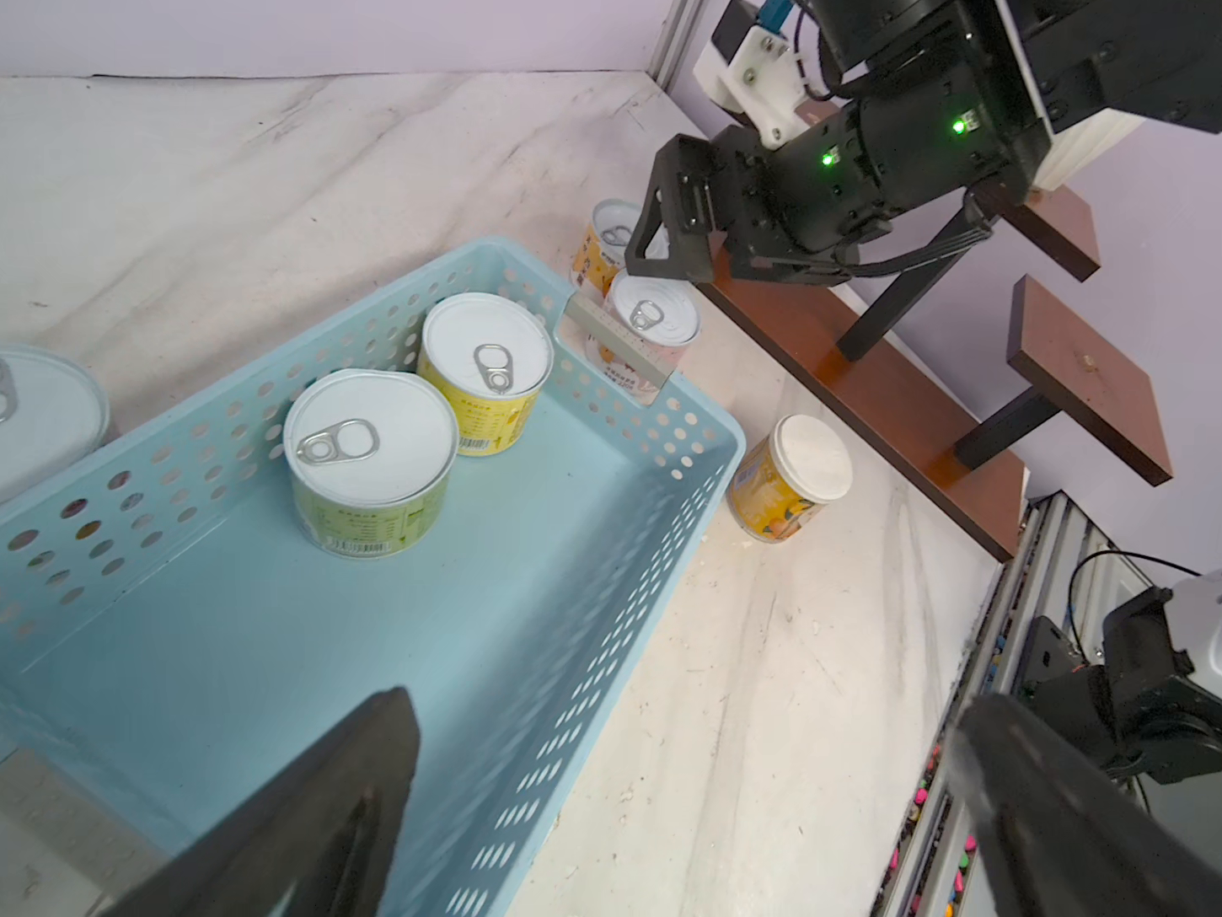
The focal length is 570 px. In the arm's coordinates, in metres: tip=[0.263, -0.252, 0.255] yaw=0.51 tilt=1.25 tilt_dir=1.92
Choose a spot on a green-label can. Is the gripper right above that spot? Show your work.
Green-label can: pixel (370, 439)
Going straight down, the gripper lands at: (487, 858)
Gap right in the image ≈ -0.094 m
Gap up in the image ≈ 0.149 m
Image right, in the arm's axes = (cos(yaw), sin(yaw)) = (cos(0.51), sin(0.51)) = (0.873, 0.488)
Image up, in the arm's axes = (-sin(yaw), cos(yaw)) = (-0.488, 0.873)
Move = gap right × image right + gap up × image up = -0.094 × (0.873, 0.488) + 0.149 × (-0.488, 0.873) = (-0.155, 0.084) m
Target = tip + move = (0.263, -0.252) + (-0.155, 0.084) = (0.108, -0.168) m
Length of the move = √((-0.155)² + 0.084²) = 0.176 m
Lined up (within 0.02 m)? 0.176 ≥ 0.02, so no
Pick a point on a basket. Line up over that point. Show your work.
Basket: pixel (644, 536)
Going straight down, the gripper lands at: (487, 858)
Gap right in the image ≈ 0.072 m
Gap up in the image ≈ 0.173 m
Image right, in the arm's axes = (cos(yaw), sin(yaw)) = (cos(0.51), sin(0.51)) = (0.873, 0.488)
Image up, in the arm's axes = (-sin(yaw), cos(yaw)) = (-0.488, 0.873)
Move = gap right × image right + gap up × image up = 0.072 × (0.873, 0.488) + 0.173 × (-0.488, 0.873) = (-0.022, 0.186) m
Target = tip + move = (0.263, -0.252) + (-0.022, 0.186) = (0.241, -0.066) m
Length of the move = √((-0.022)² + 0.186²) = 0.187 m
Lined up before the move (within 0.02 m)? 0.187 ≥ 0.02, so no
